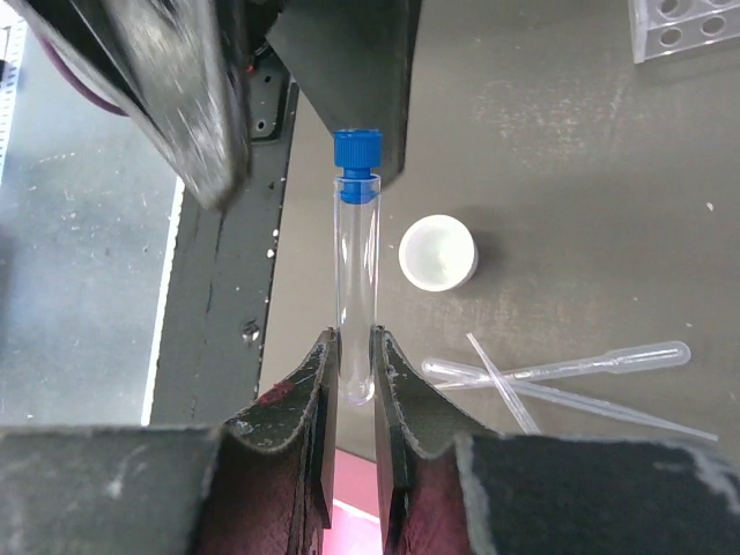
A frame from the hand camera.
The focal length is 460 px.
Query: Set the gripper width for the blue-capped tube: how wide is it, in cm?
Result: Roughly 1.2 centimeters
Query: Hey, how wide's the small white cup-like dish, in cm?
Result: Roughly 4.5 centimeters
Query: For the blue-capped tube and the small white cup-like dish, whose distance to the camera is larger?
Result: The small white cup-like dish
